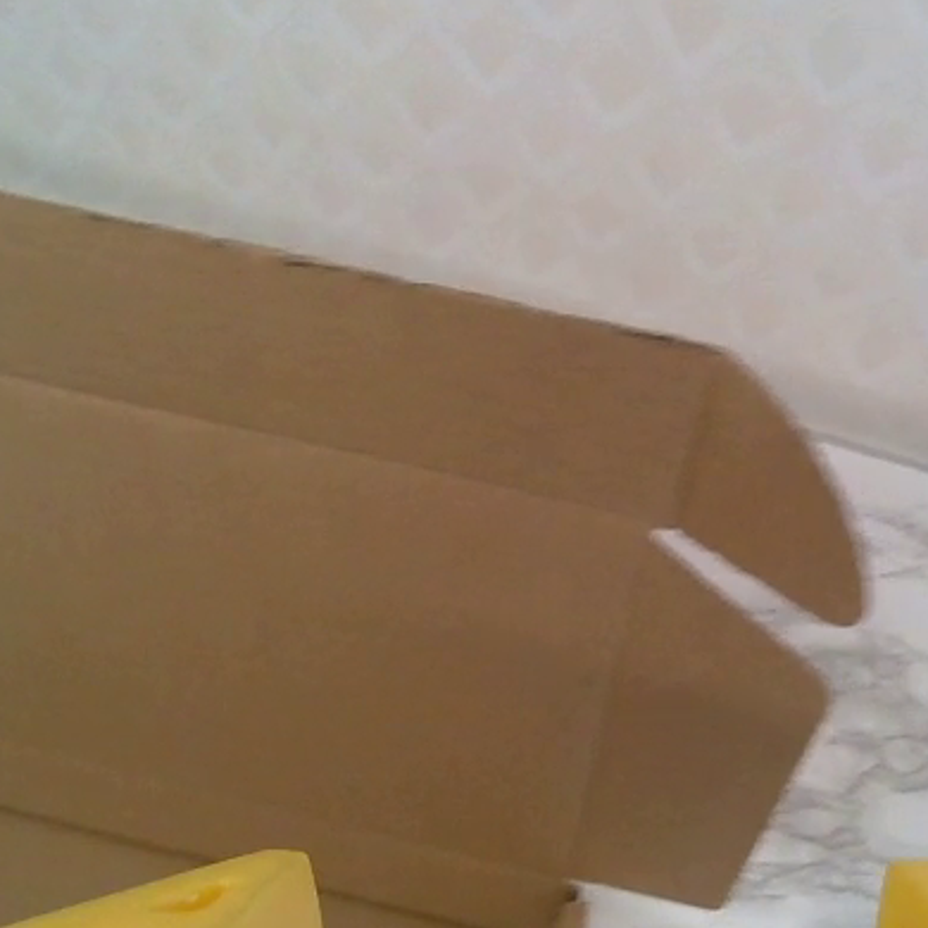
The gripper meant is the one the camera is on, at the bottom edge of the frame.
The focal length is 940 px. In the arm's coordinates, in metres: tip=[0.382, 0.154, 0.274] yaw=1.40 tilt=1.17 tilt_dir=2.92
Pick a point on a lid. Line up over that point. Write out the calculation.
Lid: pixel (236, 534)
Going straight down, the gripper lands: below the picture
Gap right in the picture ≈ -0.075 m
Gap up in the picture ≈ 0.105 m
Picture right, in the arm's axes = (cos(yaw), sin(yaw)) = (cos(1.40), sin(1.40)) = (0.170, 0.985)
Picture up, in the arm's axes = (-sin(yaw), cos(yaw)) = (-0.985, 0.170)
Move = gap right × picture right + gap up × picture up = -0.075 × (0.170, 0.985) + 0.105 × (-0.985, 0.170) = (-0.116, -0.056) m
New position = tip + move = (0.382, 0.154) + (-0.116, -0.056) = (0.266, 0.098) m
Length of the move = √((-0.116)² + (-0.056)²) = 0.129 m
Lined up to begin with (within 0.02 m)? 0.129 ≥ 0.02, so no
